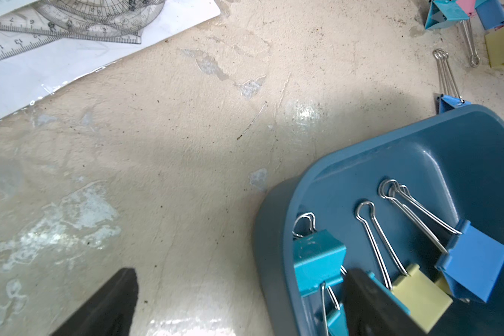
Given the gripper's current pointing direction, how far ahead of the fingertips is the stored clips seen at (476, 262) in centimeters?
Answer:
7.0
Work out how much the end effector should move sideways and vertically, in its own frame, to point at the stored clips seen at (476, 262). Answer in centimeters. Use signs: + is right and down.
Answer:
17.7, 8.0
